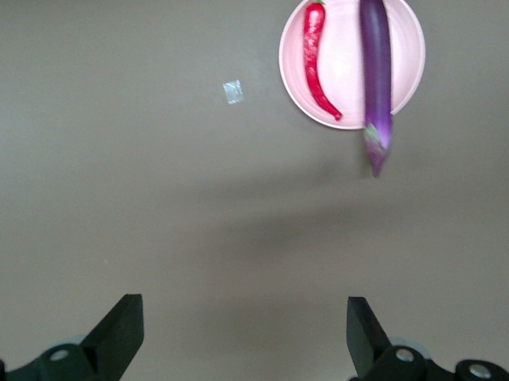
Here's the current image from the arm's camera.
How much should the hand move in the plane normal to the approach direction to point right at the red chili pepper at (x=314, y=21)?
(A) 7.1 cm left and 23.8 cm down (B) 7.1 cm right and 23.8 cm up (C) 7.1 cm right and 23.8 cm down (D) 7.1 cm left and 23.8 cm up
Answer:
B
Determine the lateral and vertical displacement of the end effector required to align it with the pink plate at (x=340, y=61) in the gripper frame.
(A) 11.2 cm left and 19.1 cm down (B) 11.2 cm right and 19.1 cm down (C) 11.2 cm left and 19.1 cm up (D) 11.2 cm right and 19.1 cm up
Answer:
D
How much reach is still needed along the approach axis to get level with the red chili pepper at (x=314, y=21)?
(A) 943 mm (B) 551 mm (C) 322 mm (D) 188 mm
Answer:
C
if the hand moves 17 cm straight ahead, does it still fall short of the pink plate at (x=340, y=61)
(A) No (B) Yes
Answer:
B
